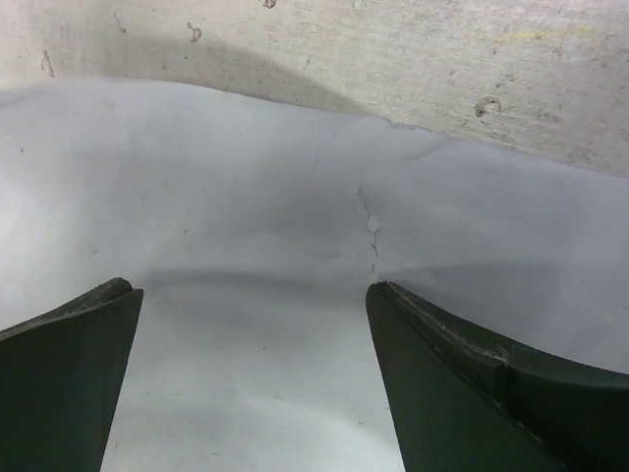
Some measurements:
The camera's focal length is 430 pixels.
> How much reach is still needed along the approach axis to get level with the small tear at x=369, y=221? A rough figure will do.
15 millimeters
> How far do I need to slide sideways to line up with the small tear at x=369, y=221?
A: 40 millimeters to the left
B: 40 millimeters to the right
B
